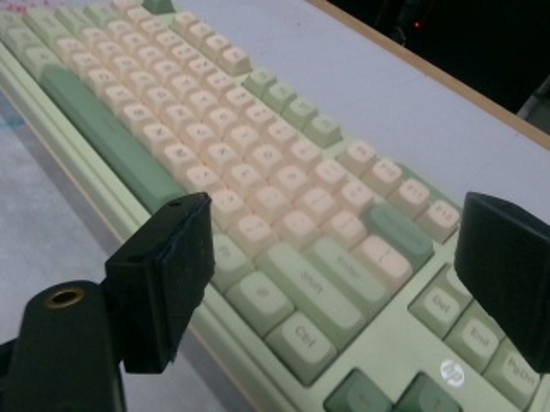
If a push sent the space bar sliding away from the Ctrl key at x=299, y=344, which direction would it head from the camera's viewpoint, right or left? Left.
If this photo were turned upside down, would the space bar show up to the left or right of the Ctrl key at x=299, y=344? Right.
In top-left-origin pixel coordinates, is the y of the space bar minus the y of the Ctrl key at x=299, y=344 negative or positive? Negative.
